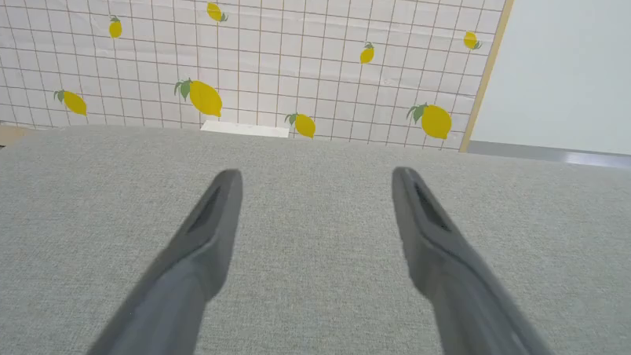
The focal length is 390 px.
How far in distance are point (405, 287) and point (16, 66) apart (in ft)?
3.62

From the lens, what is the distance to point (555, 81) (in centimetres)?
112.3

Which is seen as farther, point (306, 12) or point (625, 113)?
point (625, 113)

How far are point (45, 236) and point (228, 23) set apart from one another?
2.301ft

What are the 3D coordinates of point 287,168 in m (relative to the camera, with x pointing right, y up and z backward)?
(-0.029, 0.010, -0.400)

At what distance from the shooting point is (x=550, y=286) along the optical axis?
0.29 metres

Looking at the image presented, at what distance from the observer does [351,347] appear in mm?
231

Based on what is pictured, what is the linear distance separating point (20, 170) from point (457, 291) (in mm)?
435

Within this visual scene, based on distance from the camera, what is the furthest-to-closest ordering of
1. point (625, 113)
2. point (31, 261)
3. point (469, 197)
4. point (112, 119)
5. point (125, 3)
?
1. point (625, 113)
2. point (112, 119)
3. point (125, 3)
4. point (469, 197)
5. point (31, 261)

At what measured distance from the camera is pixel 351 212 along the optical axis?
33.9 centimetres

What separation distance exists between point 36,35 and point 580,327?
3.735 feet

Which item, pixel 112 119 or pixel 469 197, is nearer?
pixel 469 197

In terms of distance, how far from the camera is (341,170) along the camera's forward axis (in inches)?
16.11

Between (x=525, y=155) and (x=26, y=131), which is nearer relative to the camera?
(x=26, y=131)

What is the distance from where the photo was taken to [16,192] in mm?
332

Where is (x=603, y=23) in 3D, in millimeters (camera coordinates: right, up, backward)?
(798, 427, -1033)

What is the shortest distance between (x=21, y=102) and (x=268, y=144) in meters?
0.91

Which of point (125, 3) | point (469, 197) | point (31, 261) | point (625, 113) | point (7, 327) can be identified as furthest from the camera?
point (625, 113)

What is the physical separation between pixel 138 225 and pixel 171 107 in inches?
29.44

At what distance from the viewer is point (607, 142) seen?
124.0cm

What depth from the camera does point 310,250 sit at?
0.29m

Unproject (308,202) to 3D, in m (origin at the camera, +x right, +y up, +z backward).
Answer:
(-0.007, -0.022, -0.346)

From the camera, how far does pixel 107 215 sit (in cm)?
30.9
